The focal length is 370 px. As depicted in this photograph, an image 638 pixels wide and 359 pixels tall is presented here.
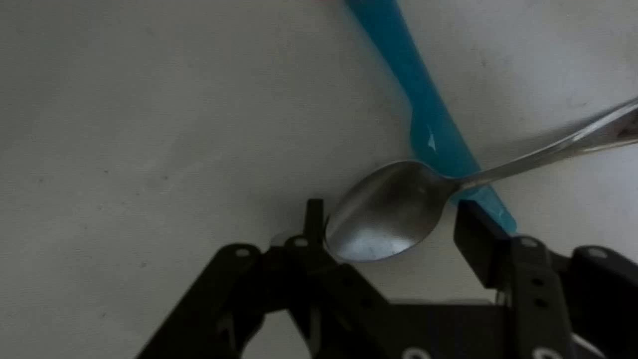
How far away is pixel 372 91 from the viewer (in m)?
0.165

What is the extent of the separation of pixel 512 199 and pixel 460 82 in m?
0.065

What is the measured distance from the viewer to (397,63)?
16.4cm

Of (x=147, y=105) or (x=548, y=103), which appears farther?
(x=548, y=103)

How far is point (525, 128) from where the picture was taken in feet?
0.586

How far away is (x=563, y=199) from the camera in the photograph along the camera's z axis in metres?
0.188

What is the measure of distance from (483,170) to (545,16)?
0.252 feet

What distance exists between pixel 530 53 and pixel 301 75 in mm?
109

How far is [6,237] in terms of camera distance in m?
0.157

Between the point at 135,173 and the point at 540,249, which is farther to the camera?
the point at 135,173

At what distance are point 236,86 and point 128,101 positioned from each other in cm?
4.5

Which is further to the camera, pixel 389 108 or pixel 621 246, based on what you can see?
pixel 621 246

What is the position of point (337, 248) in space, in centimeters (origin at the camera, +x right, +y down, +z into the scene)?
(0.7, 3.1, 16.6)

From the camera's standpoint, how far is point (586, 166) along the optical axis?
0.612ft

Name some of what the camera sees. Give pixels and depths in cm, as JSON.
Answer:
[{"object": "teal-blue utensil", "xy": [428, 104], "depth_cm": 16.8}, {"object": "metal spoon", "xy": [401, 210], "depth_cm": 16.5}]

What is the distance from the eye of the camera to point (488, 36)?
0.554ft

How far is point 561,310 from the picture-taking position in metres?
0.085

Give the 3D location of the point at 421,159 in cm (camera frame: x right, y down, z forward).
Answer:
(4.7, -1.0, 17.0)
